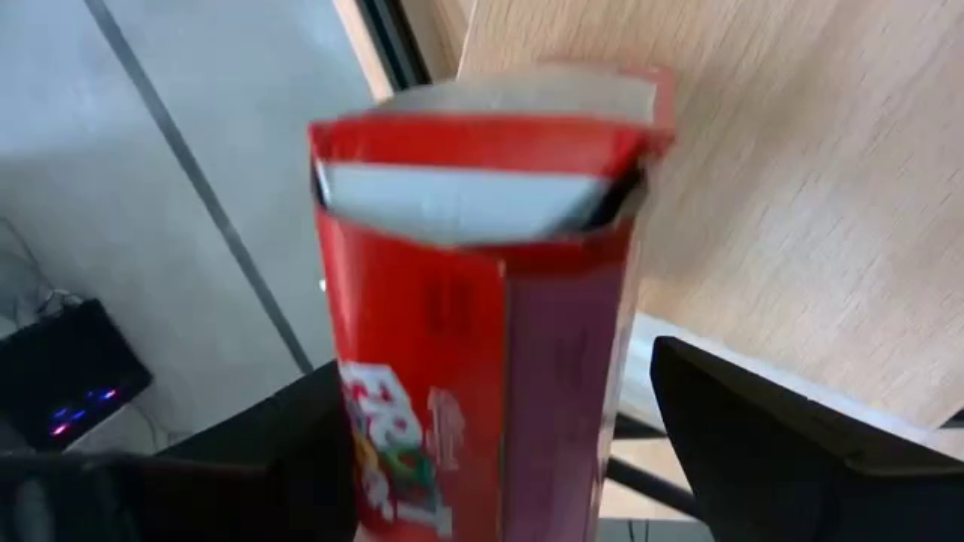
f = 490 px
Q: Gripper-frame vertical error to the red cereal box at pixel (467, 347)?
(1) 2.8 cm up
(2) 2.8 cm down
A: (1) 2.8 cm up
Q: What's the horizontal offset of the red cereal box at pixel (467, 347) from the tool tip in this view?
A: 1.2 cm to the left
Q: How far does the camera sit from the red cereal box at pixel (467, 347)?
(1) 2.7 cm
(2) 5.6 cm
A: (2) 5.6 cm
